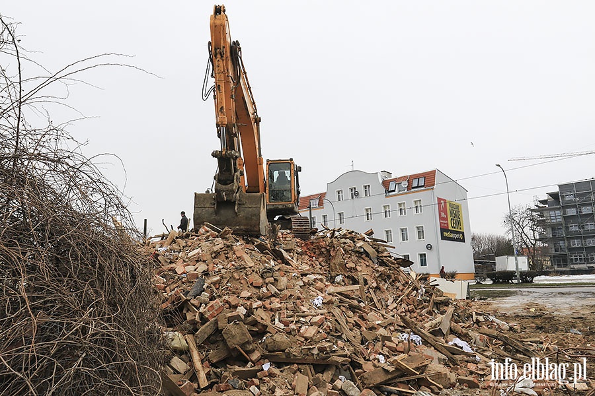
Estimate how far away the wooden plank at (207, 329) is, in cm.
515.2
